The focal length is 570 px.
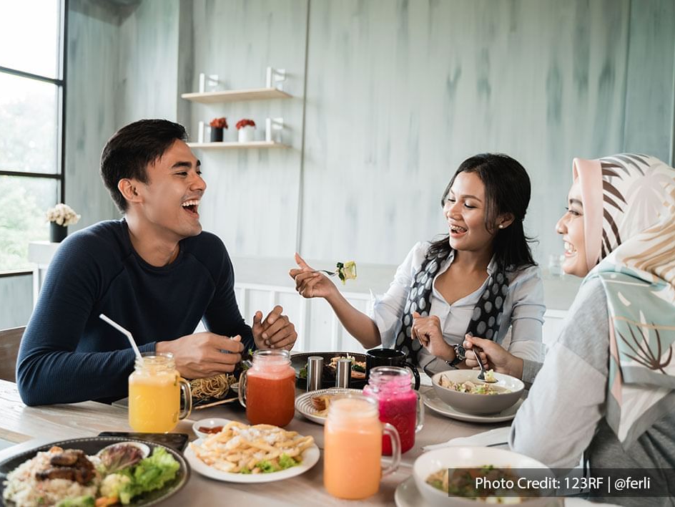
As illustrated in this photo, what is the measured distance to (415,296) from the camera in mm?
2102

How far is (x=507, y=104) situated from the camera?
4.07 metres

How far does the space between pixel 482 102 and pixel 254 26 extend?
2073 millimetres

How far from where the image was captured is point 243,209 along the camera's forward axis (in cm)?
496

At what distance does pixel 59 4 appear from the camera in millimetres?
4962

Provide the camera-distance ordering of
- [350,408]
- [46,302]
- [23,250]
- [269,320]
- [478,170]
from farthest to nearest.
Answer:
[23,250], [478,170], [269,320], [46,302], [350,408]

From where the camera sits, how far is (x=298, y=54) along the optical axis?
4.69 metres

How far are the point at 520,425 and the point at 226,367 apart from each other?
2.29 ft

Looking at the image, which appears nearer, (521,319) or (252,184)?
(521,319)

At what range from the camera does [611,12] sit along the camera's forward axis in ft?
12.4

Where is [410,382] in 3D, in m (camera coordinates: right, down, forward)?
(0.15, 0.26, 1.13)

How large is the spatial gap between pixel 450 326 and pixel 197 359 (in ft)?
3.29

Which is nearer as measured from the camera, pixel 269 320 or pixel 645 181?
pixel 645 181

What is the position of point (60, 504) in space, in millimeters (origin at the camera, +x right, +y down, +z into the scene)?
(-394, 357, 811)

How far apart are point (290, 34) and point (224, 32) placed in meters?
0.66

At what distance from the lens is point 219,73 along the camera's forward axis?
4983 millimetres

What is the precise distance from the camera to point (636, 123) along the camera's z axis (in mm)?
3717

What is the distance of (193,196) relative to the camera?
72.7 inches

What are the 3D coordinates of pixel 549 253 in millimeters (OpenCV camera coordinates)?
(1499, 3, 4037)

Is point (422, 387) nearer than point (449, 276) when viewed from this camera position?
Yes

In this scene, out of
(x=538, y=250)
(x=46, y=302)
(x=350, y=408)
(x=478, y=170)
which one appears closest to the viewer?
(x=350, y=408)

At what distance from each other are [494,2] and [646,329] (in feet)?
12.2

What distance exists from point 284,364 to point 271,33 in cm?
413
